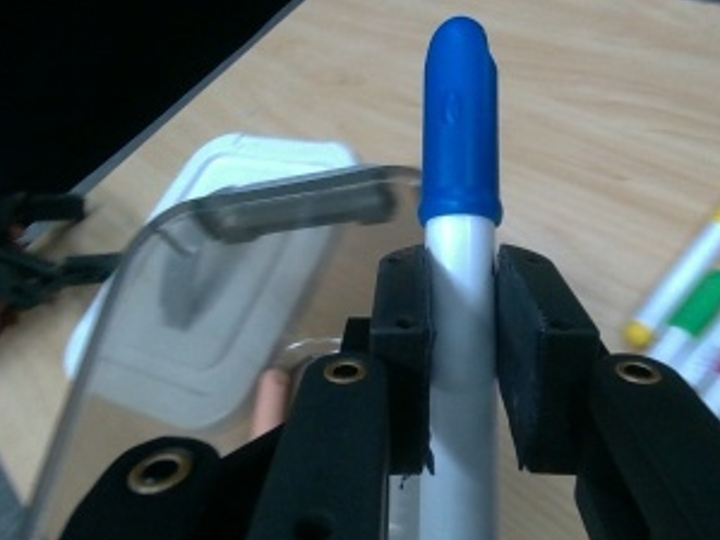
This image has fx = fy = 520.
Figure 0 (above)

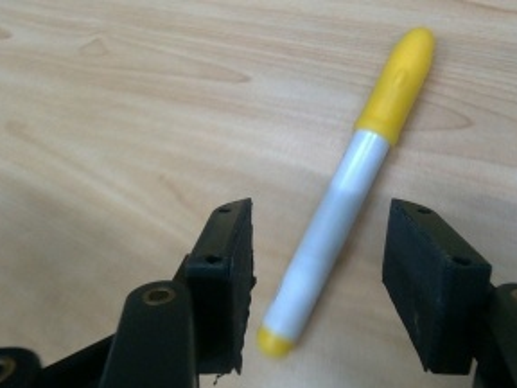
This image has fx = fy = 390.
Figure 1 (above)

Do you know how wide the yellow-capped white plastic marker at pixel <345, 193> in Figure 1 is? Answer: 0.5 inches.
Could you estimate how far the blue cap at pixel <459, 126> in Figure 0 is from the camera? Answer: 4.5 inches.
